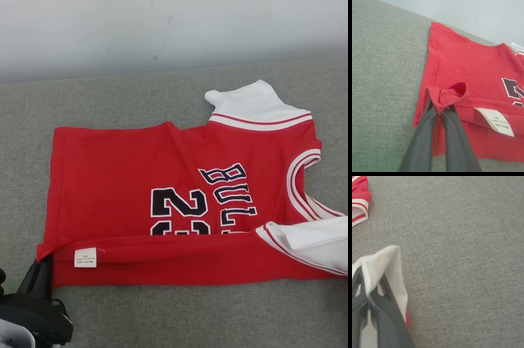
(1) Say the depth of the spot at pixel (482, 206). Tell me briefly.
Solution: That's 8.6in.
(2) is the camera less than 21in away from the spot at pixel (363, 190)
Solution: Yep
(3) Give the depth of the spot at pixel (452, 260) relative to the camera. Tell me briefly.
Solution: Somewhere near 7.0in.
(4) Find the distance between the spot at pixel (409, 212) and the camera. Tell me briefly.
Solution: It's 8.5in away.
